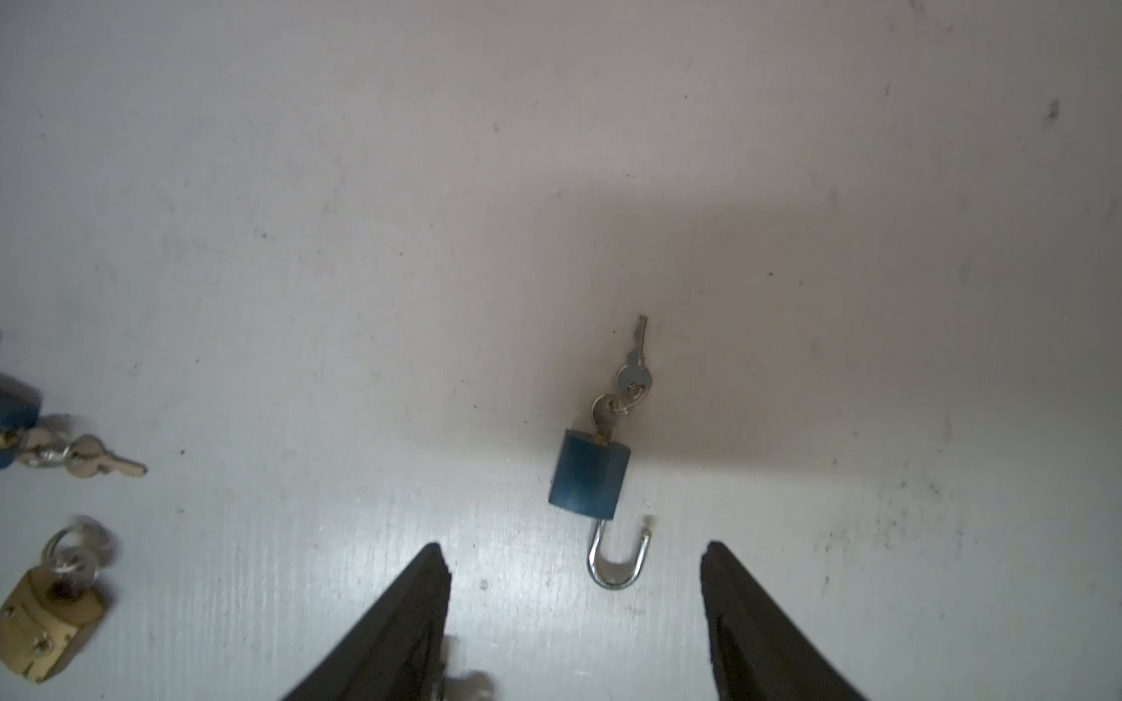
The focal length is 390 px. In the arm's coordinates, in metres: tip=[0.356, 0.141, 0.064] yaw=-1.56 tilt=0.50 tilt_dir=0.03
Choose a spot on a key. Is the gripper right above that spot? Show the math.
Key: pixel (603, 413)
Spot straight below the gripper: (572, 495)
Error right in the picture: about 0.011 m
Error up in the picture: about 0.027 m
Picture right, in the arm's axes = (cos(yaw), sin(yaw)) = (cos(-1.56), sin(-1.56)) = (0.011, -1.000)
Picture up, in the arm's axes = (-sin(yaw), cos(yaw)) = (1.000, 0.011)
Move = error right * picture right + error up * picture up = 0.011 * (0.011, -1.000) + 0.027 * (1.000, 0.011) = (0.027, -0.011) m
Target = tip + move = (0.356, 0.141) + (0.027, -0.011) = (0.383, 0.130) m
Distance to move = sqrt(0.027^2 + (-0.011)^2) = 0.029 m
Lined up (within 0.02 m)? 0.029 >= 0.02, so no
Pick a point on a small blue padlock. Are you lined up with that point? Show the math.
Small blue padlock: pixel (588, 472)
Spot straight below the gripper: (572, 495)
Error right in the picture: about 0.005 m
Error up in the picture: about 0.008 m
Picture right, in the arm's axes = (cos(yaw), sin(yaw)) = (cos(-1.56), sin(-1.56)) = (0.011, -1.000)
Picture up, in the arm's axes = (-sin(yaw), cos(yaw)) = (1.000, 0.011)
Move = error right * picture right + error up * picture up = 0.005 * (0.011, -1.000) + 0.008 * (1.000, 0.011) = (0.008, -0.005) m
Target = tip + move = (0.356, 0.141) + (0.008, -0.005) = (0.364, 0.136) m
Distance to move = sqrt(0.008^2 + (-0.005)^2) = 0.009 m
Lined up (within 0.02 m)? 0.009 < 0.02, so yes
